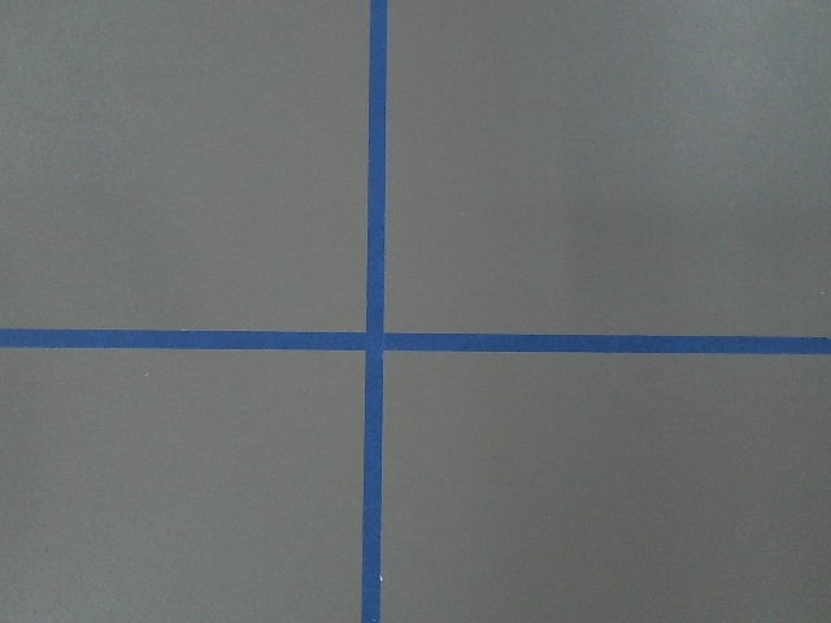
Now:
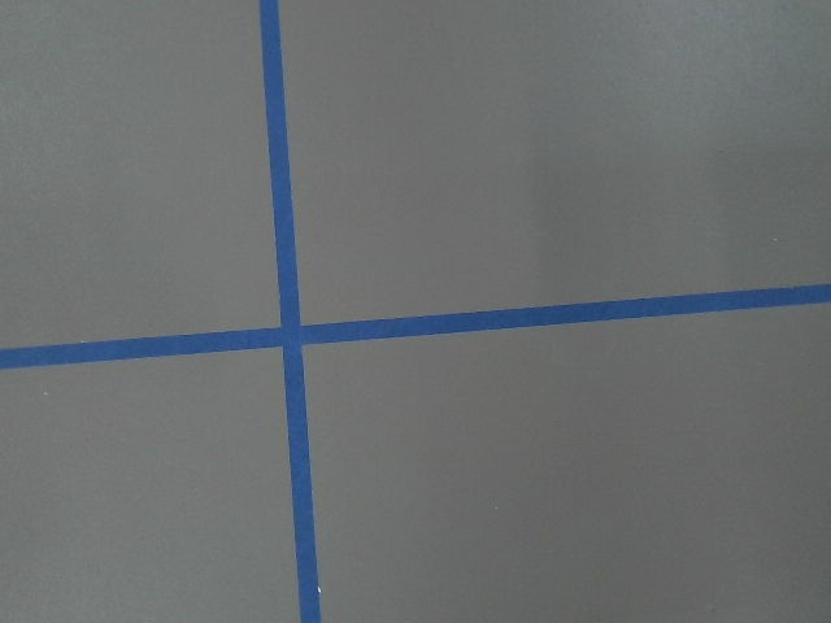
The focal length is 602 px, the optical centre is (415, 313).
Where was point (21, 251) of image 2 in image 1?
[136, 242]
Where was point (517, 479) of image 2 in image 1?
[570, 492]
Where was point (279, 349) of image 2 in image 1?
[362, 353]
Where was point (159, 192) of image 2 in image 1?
[266, 200]
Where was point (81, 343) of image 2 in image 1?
[182, 331]
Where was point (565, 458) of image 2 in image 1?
[616, 477]
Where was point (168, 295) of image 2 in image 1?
[266, 294]
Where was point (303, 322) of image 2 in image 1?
[386, 330]
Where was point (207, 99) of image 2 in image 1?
[316, 119]
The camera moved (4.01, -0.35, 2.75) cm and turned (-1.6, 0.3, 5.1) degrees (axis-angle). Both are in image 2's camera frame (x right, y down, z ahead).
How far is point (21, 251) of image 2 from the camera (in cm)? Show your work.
Match in image 1: (136, 242)
Lens distortion: small
With the camera's turn undone = (136, 242) rotated by (1.6, -0.3, -5.1) degrees = (125, 250)
Parallax in x = 125 - 21 = 104 px
Pixels from centre = 125 - 415 = -290 px
Depth = (focal length × move right - pixels from centre × move ahead) / parallax = (602 × 4.01 - (-290) × 2.75) / 104 = (2414.02 - (-797.5)) / 104 = 3211.52 / 104 = 30.9 cm
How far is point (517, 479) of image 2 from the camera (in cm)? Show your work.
Match in image 1: (570, 492)
Lens distortion: small
With the camera's turn undone = (570, 492) rotated by (1.6, -0.3, -5.1) degrees = (580, 459)
Parallax in x = 580 - 517 = 63 px
Pixels from centre = 580 - 415 = 165 px
Depth = (focal length × move right - pixels from centre × move ahead) / parallax = (602 × 4.01 - 165 × 2.75) / 63 = (2414.02 - 453.75) / 63 = 1960.27 / 63 = 31.1 cm
